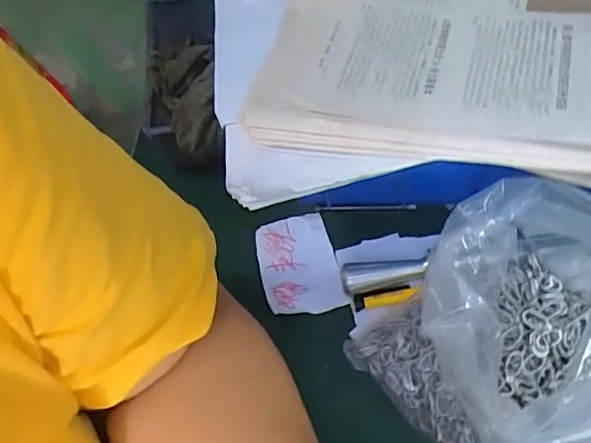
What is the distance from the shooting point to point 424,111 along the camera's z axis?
0.30 m

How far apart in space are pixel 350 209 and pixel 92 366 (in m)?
0.23

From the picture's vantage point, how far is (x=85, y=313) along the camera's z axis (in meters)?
0.19

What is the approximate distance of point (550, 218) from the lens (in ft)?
1.01

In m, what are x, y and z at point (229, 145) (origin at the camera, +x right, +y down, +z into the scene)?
(-0.039, -0.046, 0.329)

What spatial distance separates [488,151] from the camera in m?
0.28

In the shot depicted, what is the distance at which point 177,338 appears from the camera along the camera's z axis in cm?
23.4

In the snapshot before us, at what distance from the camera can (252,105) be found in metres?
0.33

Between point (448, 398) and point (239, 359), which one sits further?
point (448, 398)

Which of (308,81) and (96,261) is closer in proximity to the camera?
(96,261)

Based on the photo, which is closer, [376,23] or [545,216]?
[545,216]

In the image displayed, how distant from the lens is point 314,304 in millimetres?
360

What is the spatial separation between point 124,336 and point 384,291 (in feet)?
0.62

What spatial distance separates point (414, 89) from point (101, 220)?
7.58 inches

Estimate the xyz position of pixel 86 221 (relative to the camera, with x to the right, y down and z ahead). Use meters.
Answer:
(-0.071, 0.000, 0.194)

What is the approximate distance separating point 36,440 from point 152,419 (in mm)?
53

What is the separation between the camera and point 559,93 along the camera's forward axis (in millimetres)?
277

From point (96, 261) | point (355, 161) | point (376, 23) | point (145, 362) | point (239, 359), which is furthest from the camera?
point (376, 23)

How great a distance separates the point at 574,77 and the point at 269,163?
180mm

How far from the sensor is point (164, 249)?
0.23 metres

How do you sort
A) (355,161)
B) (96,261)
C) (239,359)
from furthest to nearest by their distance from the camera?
(355,161), (239,359), (96,261)

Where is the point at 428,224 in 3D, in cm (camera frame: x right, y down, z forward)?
(9.7, 0.2, 37.5)

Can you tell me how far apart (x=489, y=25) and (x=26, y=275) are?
283 mm
